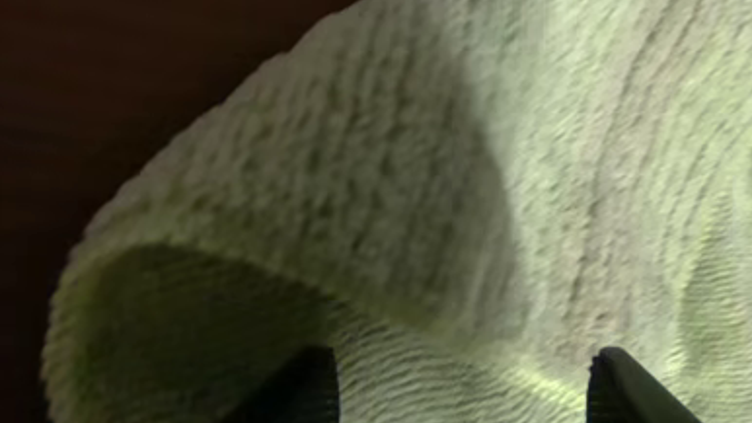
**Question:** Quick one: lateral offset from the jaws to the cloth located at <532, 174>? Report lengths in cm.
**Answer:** right: 1.6 cm

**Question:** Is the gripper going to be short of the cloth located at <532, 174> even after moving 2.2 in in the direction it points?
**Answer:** no

